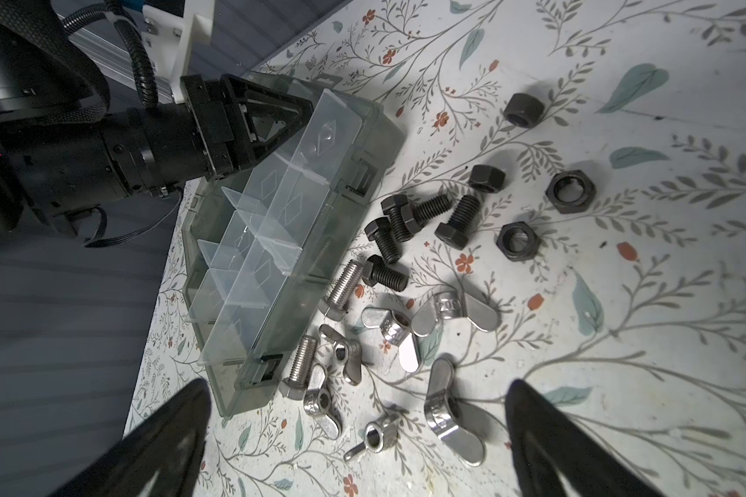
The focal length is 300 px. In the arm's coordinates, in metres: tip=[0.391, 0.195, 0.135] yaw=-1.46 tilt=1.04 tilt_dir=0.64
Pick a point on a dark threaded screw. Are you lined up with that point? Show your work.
Dark threaded screw: at (378, 229)
Where the gripper would land, going straight down: (487, 372)
Gap right in the image ~ -0.063 m
Gap up in the image ~ 0.098 m
Image right, in the arm's axes = (cos(yaw), sin(yaw)) = (cos(-1.46), sin(-1.46)) = (0.111, -0.994)
Image up, in the arm's axes = (-sin(yaw), cos(yaw)) = (0.994, 0.111)
Move = gap right * image right + gap up * image up = -0.063 * (0.111, -0.994) + 0.098 * (0.994, 0.111) = (0.090, 0.073) m
New position = tip + move = (0.391, 0.195) + (0.090, 0.073) = (0.481, 0.268) m
Distance to move = sqrt(0.090**2 + 0.073**2) = 0.116 m
Lined up (within 0.02 m)? 0.116 >= 0.02, so no
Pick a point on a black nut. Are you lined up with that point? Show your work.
Black nut: at (569, 178)
Where the gripper would land, going straight down: (487, 372)
Gap right in the image ~ 0.066 m
Gap up in the image ~ 0.096 m
Image right, in the arm's axes = (cos(yaw), sin(yaw)) = (cos(-1.46), sin(-1.46)) = (0.111, -0.994)
Image up, in the arm's axes = (-sin(yaw), cos(yaw)) = (0.994, 0.111)
Move = gap right * image right + gap up * image up = 0.066 * (0.111, -0.994) + 0.096 * (0.994, 0.111) = (0.103, -0.055) m
New position = tip + move = (0.391, 0.195) + (0.103, -0.055) = (0.494, 0.140) m
Distance to move = sqrt(0.103**2 + (-0.055)**2) = 0.117 m
Lined up (within 0.02 m)? 0.117 >= 0.02, so no
